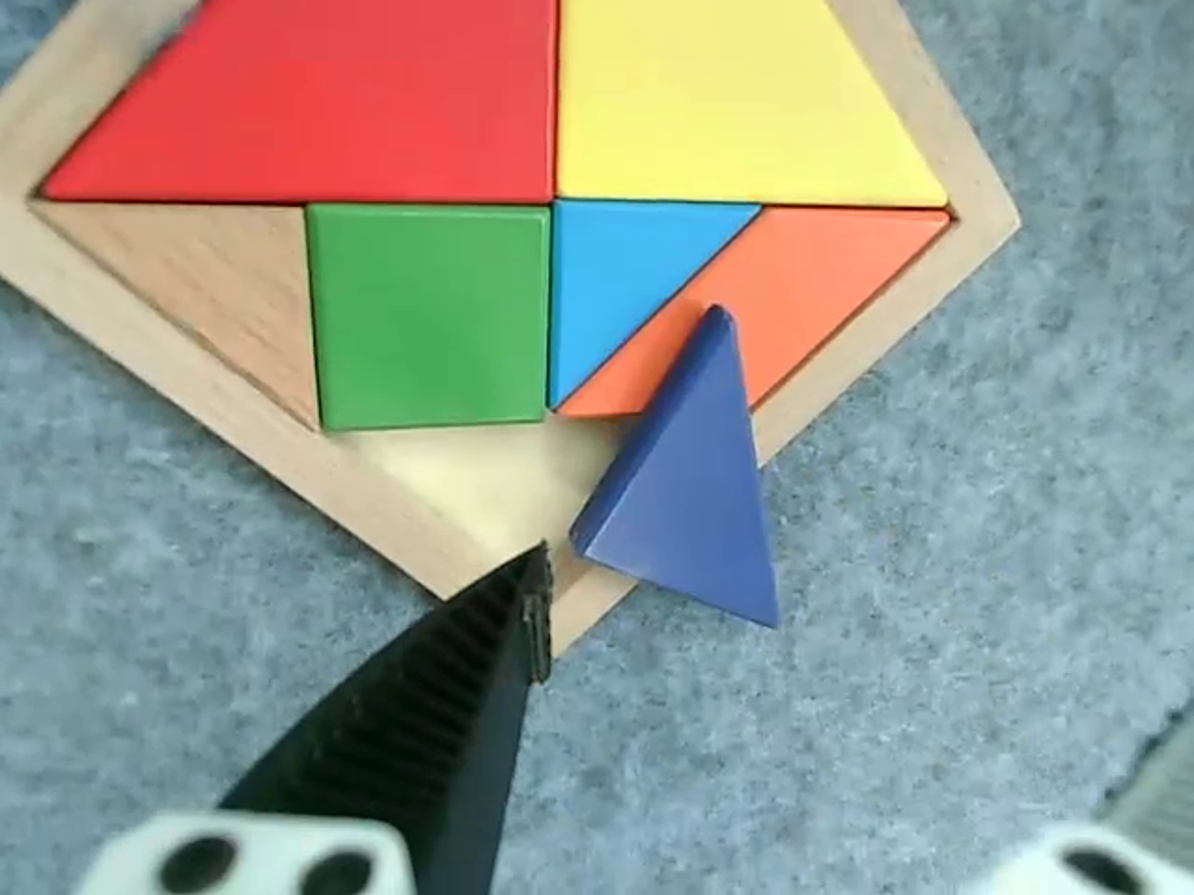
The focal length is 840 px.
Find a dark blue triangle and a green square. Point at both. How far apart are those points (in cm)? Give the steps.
Dark blue triangle: at (674, 517), depth ≈ 14.5 cm
Green square: at (430, 293), depth ≈ 12.8 cm
Gap in the image plane ≈ 5.2 cm
Depth gap = 14.5 - 12.8 = 1.7 cm
Distance = √(gap in the image plane² + depth gap²) = √(5.2² + 1.7²) = 5.5 cm
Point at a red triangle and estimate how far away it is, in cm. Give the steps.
Pixel: (284, 101)
Edge pixels: (116, 101), (553, 101)
Apparent size = 553 - 116 = 437 px
Real size ≈ 5.7 cm
Distance from the camera = focal length · real size / apparent size = 840 · 5.7 / 437 = 11.0 cm
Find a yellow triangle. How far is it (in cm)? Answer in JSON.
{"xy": [749, 101], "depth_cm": 12.9}
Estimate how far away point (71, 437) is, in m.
0.13
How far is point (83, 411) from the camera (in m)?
0.13
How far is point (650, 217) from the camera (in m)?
0.13
